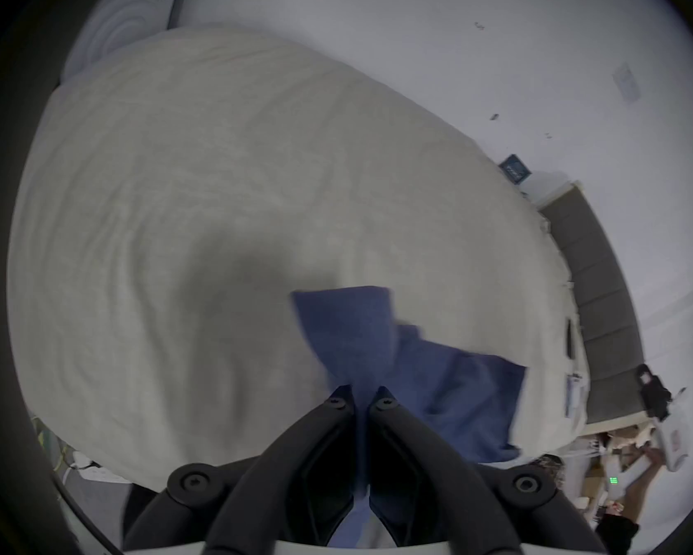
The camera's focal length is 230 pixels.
the point at column 309, row 352 depth from viewpoint (cm): 21.9
camera-to-point at column 176, row 327 distance (cm): 17.3
distance camera to the point at column 274, row 313 (cm): 21.9
distance from camera to the point at column 474, row 197 (cm): 54.1
the point at column 260, row 334 camera distance (cm): 20.6
measured depth of the point at column 443, row 159 (cm): 54.8
point-to-point distance the point at column 484, row 208–the point at column 443, row 159 (cm): 17.5
